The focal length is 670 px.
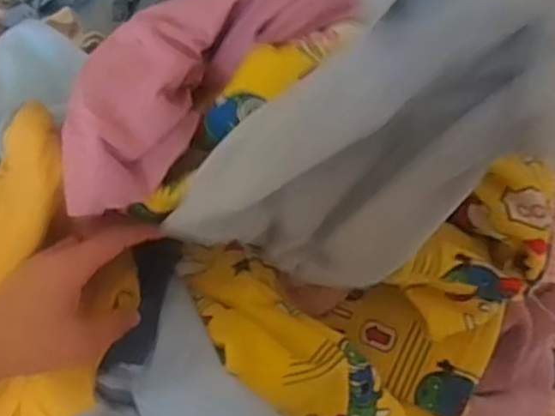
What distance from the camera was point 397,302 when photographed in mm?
508

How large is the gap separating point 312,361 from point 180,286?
10.7 cm

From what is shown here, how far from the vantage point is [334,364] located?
430 millimetres

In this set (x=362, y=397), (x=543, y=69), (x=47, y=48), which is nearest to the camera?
(x=543, y=69)

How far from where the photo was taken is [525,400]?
52.6 cm

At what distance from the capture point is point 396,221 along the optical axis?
367mm

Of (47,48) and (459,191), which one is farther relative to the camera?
(47,48)

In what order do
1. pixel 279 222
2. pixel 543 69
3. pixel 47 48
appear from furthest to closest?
1. pixel 47 48
2. pixel 279 222
3. pixel 543 69

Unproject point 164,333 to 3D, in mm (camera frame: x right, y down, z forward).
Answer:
(-77, 85, 448)

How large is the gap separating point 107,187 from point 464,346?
27.3 cm

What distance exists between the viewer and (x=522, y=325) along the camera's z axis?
1.689ft

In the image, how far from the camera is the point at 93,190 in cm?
39.5

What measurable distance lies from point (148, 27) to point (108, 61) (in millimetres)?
34

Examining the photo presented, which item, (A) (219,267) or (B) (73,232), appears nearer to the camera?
(B) (73,232)

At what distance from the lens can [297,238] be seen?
413 mm

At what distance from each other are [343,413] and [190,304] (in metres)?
0.122

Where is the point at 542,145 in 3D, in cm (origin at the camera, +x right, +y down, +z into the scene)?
(10.4, -2.5, 28.0)

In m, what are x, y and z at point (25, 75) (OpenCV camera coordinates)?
(-0.229, -0.120, 0.584)

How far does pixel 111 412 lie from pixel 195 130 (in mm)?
220

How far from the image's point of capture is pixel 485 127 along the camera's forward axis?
0.304 meters

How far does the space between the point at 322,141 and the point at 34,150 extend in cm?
19.8

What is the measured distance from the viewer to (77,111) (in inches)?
15.89

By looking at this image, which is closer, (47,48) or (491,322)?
(491,322)
